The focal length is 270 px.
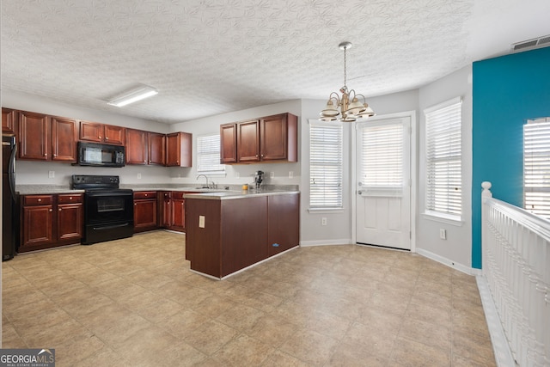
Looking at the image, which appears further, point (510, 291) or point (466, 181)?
point (466, 181)

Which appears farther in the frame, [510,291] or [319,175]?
[319,175]

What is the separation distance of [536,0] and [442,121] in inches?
64.9

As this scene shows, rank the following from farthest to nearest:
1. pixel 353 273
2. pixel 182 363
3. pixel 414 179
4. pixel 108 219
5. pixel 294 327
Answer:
1. pixel 108 219
2. pixel 414 179
3. pixel 353 273
4. pixel 294 327
5. pixel 182 363

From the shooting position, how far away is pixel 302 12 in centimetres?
236

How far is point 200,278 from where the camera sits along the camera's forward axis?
10.4 ft

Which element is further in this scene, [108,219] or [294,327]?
[108,219]

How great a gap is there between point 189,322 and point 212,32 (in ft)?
8.93

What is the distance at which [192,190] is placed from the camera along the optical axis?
5.29 metres

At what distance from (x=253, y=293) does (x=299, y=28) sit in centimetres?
270

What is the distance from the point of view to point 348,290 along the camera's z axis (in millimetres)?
2844

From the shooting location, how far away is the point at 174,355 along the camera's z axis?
73.6 inches

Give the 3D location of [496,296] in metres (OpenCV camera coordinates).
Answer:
(1.95, 0.99, 2.34)

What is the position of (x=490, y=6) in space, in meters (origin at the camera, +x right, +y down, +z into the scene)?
(1.85, -1.52, 2.28)

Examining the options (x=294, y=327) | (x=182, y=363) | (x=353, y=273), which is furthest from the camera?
(x=353, y=273)

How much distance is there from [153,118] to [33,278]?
386 centimetres

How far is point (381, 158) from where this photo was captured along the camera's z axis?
14.4 feet

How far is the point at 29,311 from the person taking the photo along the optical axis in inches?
94.0

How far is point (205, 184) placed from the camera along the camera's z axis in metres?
5.98

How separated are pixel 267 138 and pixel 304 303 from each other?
9.19 ft

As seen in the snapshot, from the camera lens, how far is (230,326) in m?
2.20

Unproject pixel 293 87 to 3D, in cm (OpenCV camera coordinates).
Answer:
(28, -147, 405)

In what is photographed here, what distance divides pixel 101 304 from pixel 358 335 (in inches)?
92.5
